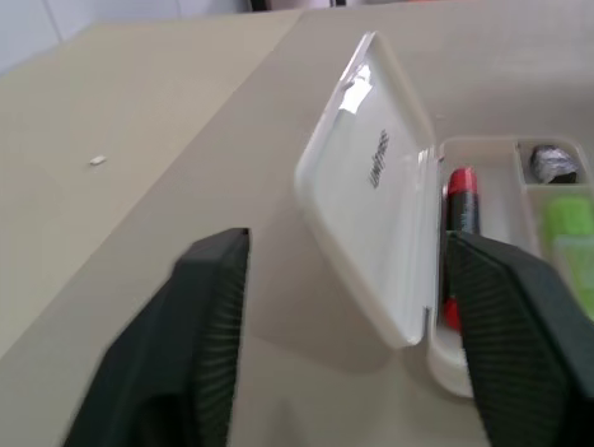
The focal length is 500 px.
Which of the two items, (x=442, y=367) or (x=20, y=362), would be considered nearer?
(x=442, y=367)

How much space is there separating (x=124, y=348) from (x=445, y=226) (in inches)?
8.78

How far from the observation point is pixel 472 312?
0.291ft

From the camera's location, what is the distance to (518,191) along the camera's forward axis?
301 millimetres

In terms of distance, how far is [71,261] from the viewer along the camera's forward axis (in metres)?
0.320

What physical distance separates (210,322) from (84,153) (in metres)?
0.434

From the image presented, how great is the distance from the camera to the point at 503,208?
0.954 feet

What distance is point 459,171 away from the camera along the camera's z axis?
11.79 inches

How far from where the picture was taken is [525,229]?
0.270m

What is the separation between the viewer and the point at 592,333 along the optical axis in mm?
65

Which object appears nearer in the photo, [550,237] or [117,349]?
[117,349]

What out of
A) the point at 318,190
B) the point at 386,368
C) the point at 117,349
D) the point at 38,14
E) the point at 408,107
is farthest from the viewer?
the point at 38,14

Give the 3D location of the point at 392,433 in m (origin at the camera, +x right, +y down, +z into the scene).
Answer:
(0.035, 0.078, 0.186)

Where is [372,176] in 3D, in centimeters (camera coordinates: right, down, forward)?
(3.3, -2.1, 22.0)

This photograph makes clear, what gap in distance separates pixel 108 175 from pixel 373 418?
0.309 meters

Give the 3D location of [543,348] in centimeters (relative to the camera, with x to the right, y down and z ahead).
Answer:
(3.2, 1.6, 6.3)

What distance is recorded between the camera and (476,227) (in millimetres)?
257

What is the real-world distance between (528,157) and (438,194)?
0.297 ft

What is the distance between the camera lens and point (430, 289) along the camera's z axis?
8.82 inches

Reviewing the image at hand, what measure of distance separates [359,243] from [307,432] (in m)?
0.075

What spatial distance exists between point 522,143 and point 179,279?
0.324 m

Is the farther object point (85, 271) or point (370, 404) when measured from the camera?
point (85, 271)

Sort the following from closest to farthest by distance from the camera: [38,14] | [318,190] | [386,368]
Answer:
[318,190]
[386,368]
[38,14]
